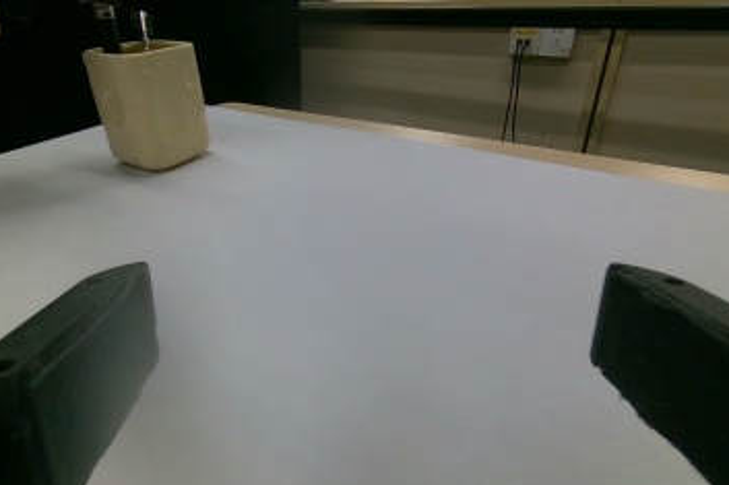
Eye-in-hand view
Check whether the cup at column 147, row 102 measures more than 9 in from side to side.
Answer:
nope
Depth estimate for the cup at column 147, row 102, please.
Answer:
approximately 401 mm
